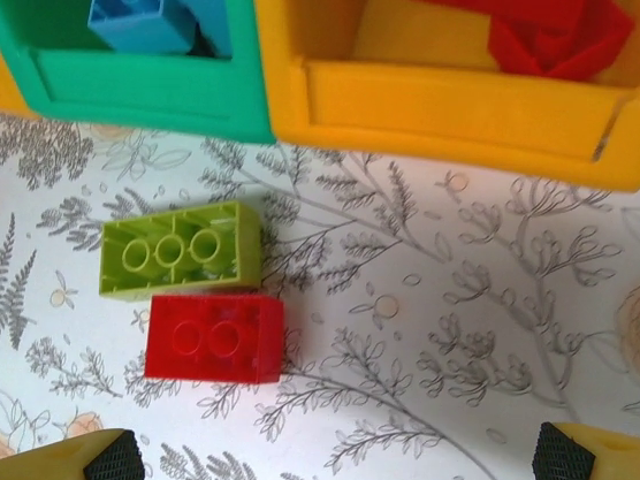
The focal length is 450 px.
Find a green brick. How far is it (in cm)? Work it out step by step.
Position in the image: (197, 248)
Opposite edges: (102, 259), (260, 242)
Size in the image = √((260 − 102)² + (259 − 242)²) = 159 px
Real size ≈ 6.6 cm
Depth = focal length × real size ÷ size in the image = 450 × 6.6 ÷ 159 = 18.7 cm
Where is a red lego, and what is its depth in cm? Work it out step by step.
Position in the image: (207, 338)
Opposite edges: (147, 338), (283, 338)
Size in the image = 283 − 147 = 136 px
Real size ≈ 5.1 cm
Depth = focal length × real size ÷ size in the image = 450 × 5.1 ÷ 136 = 16.9 cm
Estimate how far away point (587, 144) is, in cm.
12.8
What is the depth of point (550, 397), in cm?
15.0
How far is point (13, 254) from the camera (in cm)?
22.9
